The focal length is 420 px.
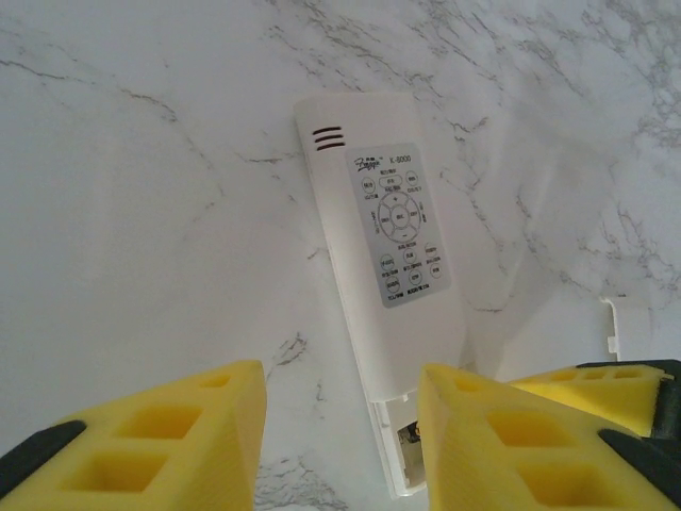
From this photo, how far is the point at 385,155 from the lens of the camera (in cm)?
16.2

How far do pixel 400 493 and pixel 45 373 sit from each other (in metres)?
0.129

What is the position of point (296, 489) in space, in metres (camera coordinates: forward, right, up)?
(0.147, -0.015, -0.084)

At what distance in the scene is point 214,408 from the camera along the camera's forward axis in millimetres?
69

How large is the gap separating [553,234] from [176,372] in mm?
211

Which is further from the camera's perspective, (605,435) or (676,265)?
(676,265)

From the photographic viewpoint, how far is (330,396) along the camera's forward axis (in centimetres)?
15.8

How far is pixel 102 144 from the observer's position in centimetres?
13.1

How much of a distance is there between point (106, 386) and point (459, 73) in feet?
0.689

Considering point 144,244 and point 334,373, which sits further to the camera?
point 334,373

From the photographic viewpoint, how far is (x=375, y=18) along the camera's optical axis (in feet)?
0.635

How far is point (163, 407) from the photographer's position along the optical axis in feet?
0.230

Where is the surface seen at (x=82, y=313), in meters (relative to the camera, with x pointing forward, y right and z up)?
(0.123, -0.076, -0.018)

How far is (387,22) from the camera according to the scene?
0.197m

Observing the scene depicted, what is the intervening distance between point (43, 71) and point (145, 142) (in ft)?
0.111

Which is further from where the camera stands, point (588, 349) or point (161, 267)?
point (588, 349)

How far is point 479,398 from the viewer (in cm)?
7.3
